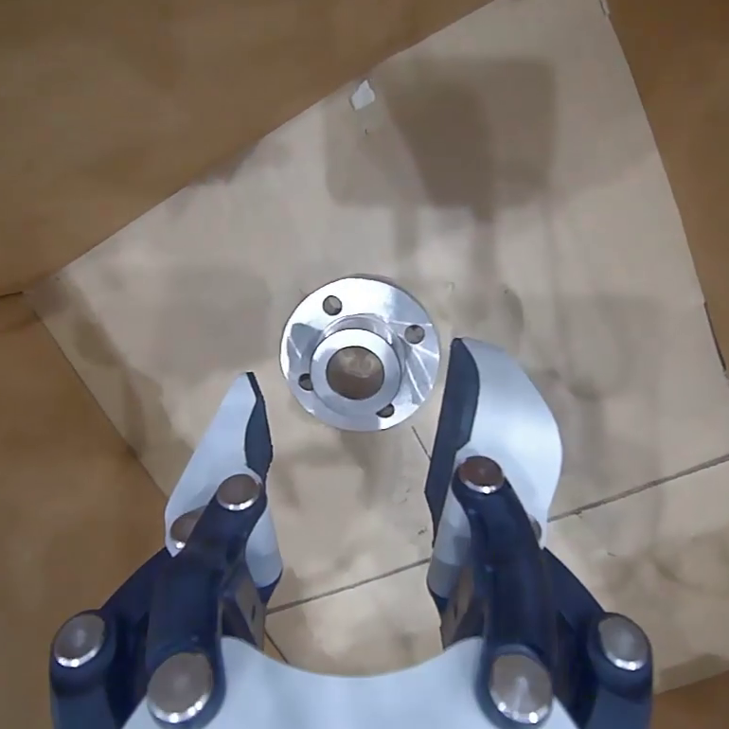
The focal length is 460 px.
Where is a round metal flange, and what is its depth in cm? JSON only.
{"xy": [357, 366], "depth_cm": 16.0}
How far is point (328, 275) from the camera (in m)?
0.165
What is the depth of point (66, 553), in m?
0.154
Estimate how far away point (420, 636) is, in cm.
21.3
